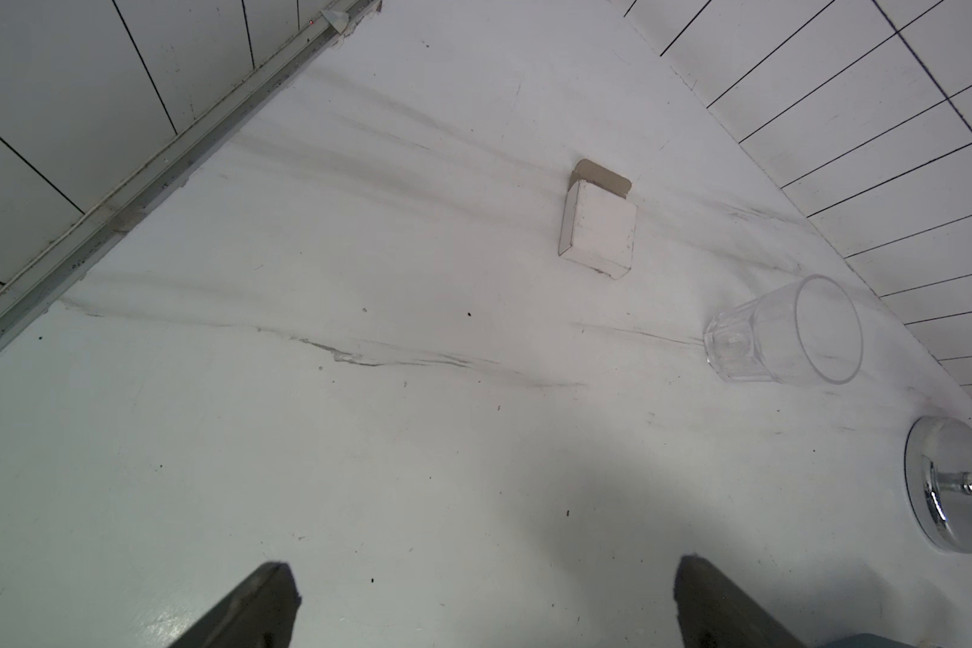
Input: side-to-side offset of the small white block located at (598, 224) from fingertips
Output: right by 111 millimetres
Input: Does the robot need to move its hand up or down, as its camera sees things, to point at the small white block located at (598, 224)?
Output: up
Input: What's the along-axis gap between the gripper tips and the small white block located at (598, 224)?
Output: 287 millimetres
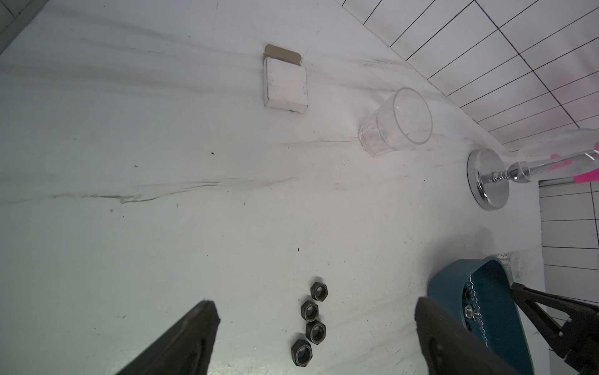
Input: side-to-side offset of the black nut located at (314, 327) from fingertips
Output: right by 10 millimetres
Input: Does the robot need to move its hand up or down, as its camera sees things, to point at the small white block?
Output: up
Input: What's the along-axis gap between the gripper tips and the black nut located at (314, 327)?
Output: 106 millimetres
